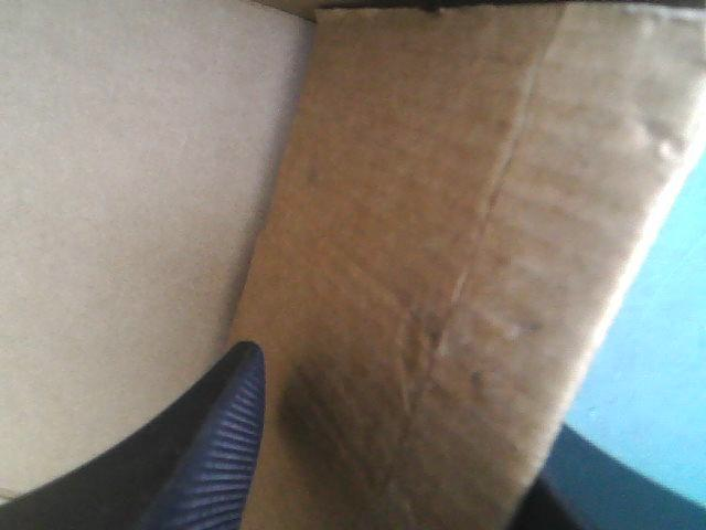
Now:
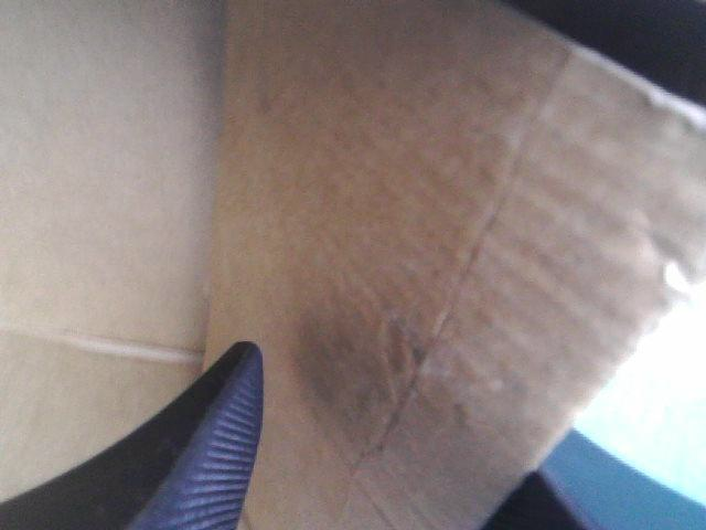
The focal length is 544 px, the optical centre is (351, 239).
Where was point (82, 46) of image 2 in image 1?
out of view
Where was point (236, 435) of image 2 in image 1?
on the gripper
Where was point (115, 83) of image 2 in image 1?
out of view
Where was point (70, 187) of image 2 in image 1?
out of view
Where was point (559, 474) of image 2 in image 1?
on the gripper
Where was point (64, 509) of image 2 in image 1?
on the gripper
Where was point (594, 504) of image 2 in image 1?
on the gripper
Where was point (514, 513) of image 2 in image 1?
on the gripper
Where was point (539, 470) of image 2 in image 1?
on the gripper
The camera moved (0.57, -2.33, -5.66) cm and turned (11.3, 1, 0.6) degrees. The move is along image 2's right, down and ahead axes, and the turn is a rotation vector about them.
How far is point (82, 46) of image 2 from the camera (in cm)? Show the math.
Same point in image 1: out of view, so can't triangulate
Estimated depth ≈ 22.6 cm
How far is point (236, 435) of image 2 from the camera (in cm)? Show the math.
Same point in image 1: it moves with the camera, so can't triangulate
Estimated depth ≈ 9.8 cm
